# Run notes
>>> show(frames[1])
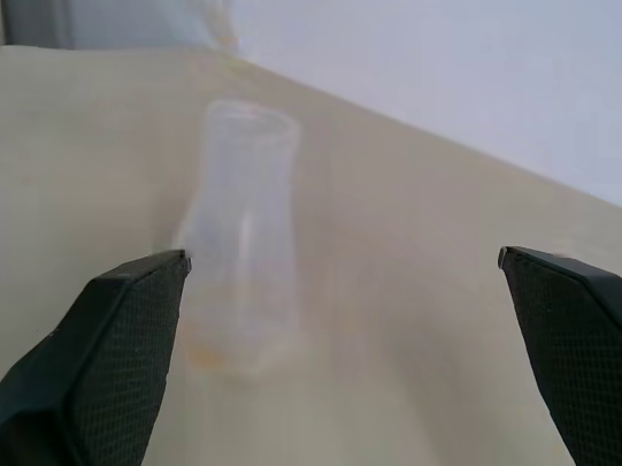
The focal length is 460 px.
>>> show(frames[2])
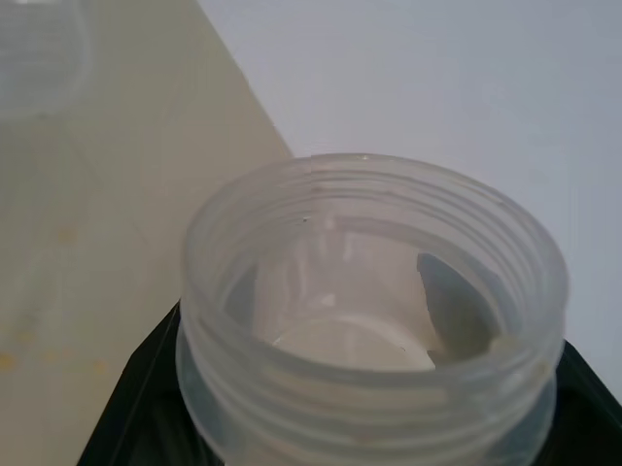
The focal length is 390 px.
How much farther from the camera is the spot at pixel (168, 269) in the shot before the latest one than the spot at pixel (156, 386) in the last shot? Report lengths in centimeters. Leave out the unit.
3.0
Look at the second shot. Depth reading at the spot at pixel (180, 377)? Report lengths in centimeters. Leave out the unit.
7.3
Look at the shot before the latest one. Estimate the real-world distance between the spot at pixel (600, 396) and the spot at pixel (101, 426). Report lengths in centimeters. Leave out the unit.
7.1
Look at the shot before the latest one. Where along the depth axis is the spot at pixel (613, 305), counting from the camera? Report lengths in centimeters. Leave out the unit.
6.6
